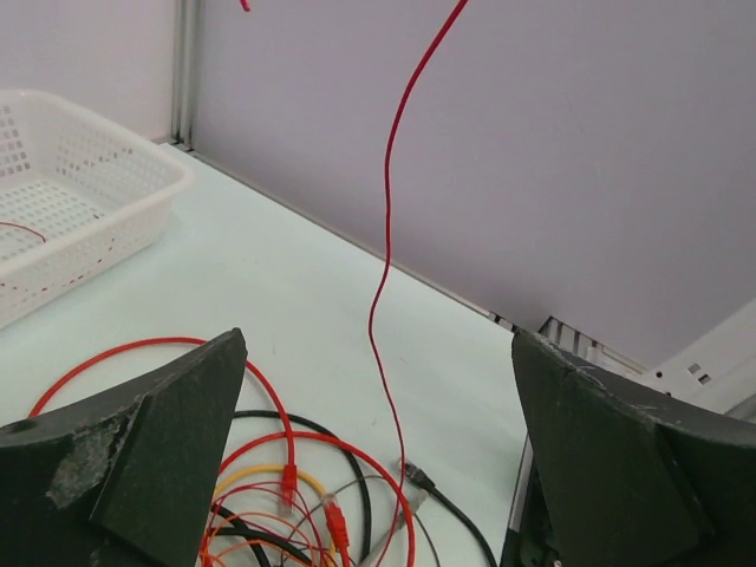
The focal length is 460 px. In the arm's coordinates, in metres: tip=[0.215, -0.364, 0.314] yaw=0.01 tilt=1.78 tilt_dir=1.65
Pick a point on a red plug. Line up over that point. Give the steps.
Red plug: pixel (334, 516)
Going straight down, the gripper lands: below the image
Gap right in the image ≈ 0.046 m
Gap up in the image ≈ 0.070 m
Image right, in the arm's axes = (cos(yaw), sin(yaw)) = (cos(0.01), sin(0.01)) = (1.000, 0.010)
Image up, in the arm's axes = (-sin(yaw), cos(yaw)) = (-0.010, 1.000)
Move = gap right × image right + gap up × image up = 0.046 × (1.000, 0.010) + 0.070 × (-0.010, 1.000) = (0.045, 0.070) m
Goal = tip + move = (0.215, -0.364) + (0.045, 0.070) = (0.260, -0.294) m
Distance to move = √(0.045² + 0.070²) = 0.083 m
Lined up already (within 0.02 m)? 0.083 ≥ 0.02, so no
